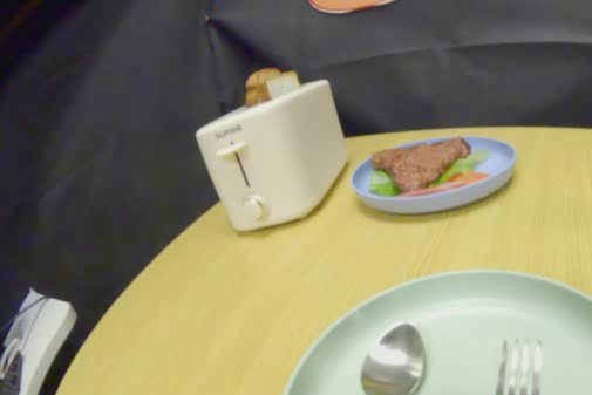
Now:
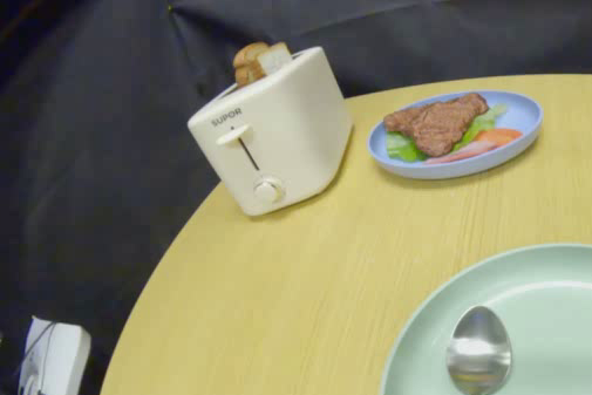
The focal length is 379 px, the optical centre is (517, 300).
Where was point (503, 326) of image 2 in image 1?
[423, 342]
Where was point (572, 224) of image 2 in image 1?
[521, 260]
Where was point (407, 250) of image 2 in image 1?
[361, 273]
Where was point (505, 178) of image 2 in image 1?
[470, 217]
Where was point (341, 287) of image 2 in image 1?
[295, 300]
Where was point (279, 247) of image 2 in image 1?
[254, 261]
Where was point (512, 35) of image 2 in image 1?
[513, 88]
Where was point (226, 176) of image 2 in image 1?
[221, 189]
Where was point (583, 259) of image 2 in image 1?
[515, 287]
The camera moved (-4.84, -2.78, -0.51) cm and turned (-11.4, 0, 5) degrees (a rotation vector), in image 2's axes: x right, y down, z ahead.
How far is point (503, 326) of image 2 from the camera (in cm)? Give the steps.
Match in image 1: (423, 342)
Lens distortion: too large to triangulate
Estimated depth ≈ 23.6 cm
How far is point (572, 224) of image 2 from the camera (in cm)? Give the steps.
Match in image 1: (521, 260)
Lens distortion: too large to triangulate
Estimated depth ≈ 30.8 cm
